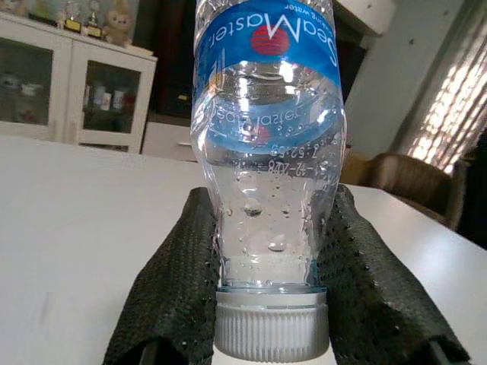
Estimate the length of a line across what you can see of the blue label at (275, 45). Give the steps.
Physical span ≈ 4.5 cm
Endpoints: (196, 52), (334, 40)
Span in the image = √((334 - 196)² + (52 - 40)²) = 139 px
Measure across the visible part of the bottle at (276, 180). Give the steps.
Physical span ≈ 3.7 cm
Endpoints: (207, 180), (338, 180)
Span in the image = 338 - 207 = 131 px
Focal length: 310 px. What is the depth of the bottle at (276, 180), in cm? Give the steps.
Depth = focal length × physical span / span in the image = 310 × 3.7 / 131 = 8.8 cm
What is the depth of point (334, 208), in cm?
8.5
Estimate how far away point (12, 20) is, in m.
0.974
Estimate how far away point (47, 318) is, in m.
0.242
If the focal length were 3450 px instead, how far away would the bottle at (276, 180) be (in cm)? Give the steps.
Depth = focal length × physical span / span in the image = 3450 × 3.7 / 131 = 97.4 cm
